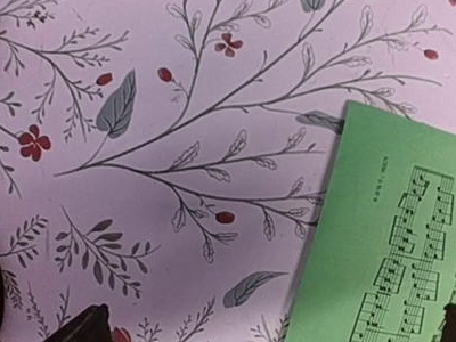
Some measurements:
As pictured, is the floral cloth at (140,125) to the left or the right of the gripper fingers? left
Should the green page at (437,219) be slid right or left to be centred horizontally, assuming the camera doesn't move? left
Picture-wise, is the green page at (437,219) up or down from the floral cloth at (140,125)? down
Is the gripper's fingertip position past the green page at (437,219) after moving 0.06 metres forward? Nope.
